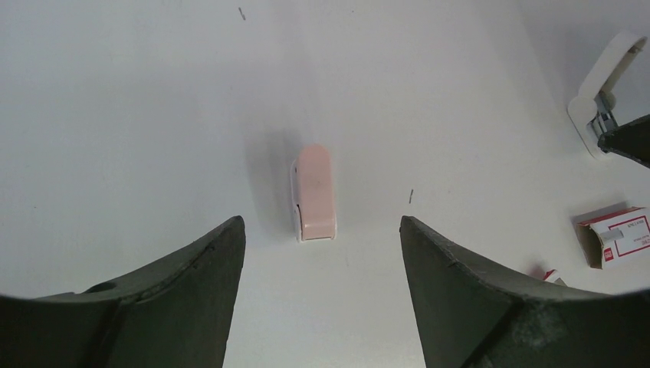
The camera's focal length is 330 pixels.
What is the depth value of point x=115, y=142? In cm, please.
23.7
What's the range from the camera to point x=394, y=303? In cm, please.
24.6
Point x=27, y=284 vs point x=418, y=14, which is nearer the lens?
point x=27, y=284
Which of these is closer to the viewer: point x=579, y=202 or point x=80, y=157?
point x=80, y=157
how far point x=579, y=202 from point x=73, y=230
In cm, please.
40.6
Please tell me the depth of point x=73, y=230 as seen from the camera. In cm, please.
21.9
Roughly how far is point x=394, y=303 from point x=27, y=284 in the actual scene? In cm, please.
24.4
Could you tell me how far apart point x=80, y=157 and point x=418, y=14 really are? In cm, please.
31.0
